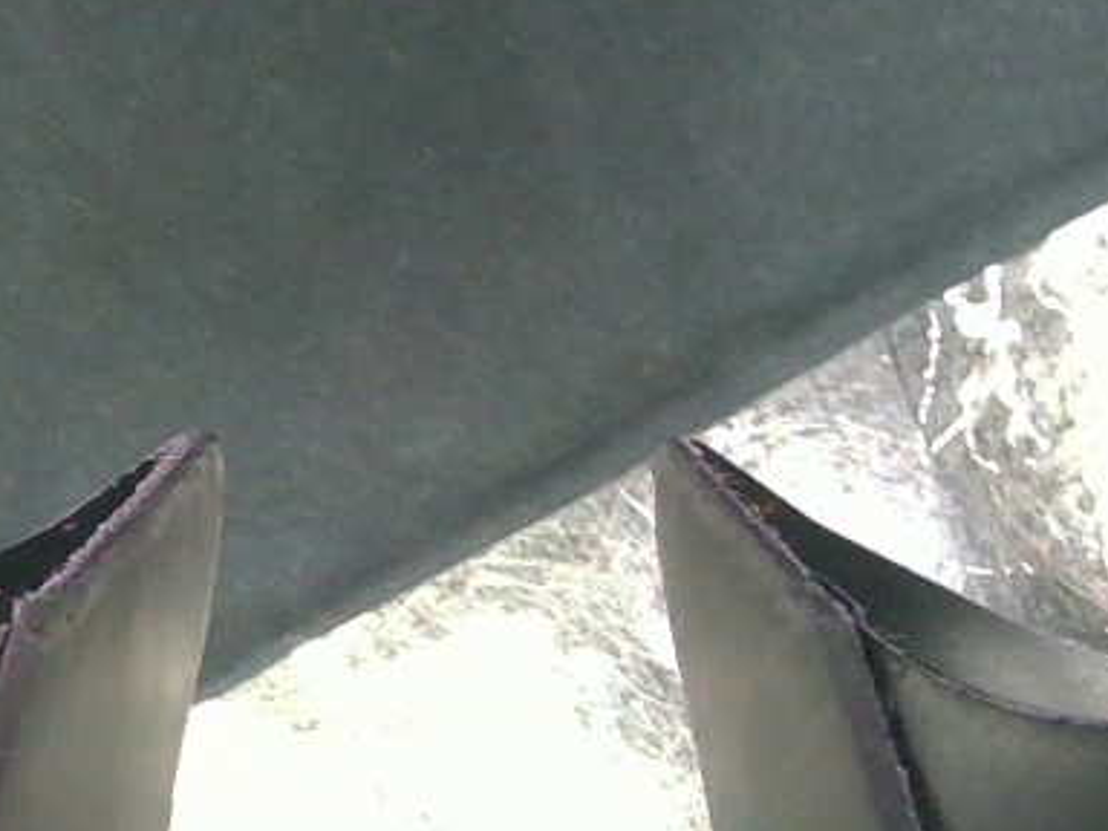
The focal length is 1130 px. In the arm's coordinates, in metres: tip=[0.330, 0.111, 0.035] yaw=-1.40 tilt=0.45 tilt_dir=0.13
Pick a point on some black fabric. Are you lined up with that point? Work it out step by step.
Black fabric: pixel (408, 56)
Spot straight below the gripper: (432, 382)
Gap right in the picture ≈ -0.003 m
Gap up in the picture ≈ 0.049 m
Picture right, in the arm's axes = (cos(yaw), sin(yaw)) = (cos(-1.40), sin(-1.40)) = (0.170, -0.985)
Picture up, in the arm's axes = (-sin(yaw), cos(yaw)) = (0.985, 0.170)
Move = gap right · picture right + gap up · picture up = -0.003 · (0.170, -0.985) + 0.049 · (0.985, 0.170) = (0.048, 0.011) m
New position = tip + move = (0.330, 0.111) + (0.048, 0.011) = (0.378, 0.122) m
Length of the move = √(0.048² + 0.011²) = 0.049 m
Lined up (within 0.02 m)? 0.049 ≥ 0.02, so no
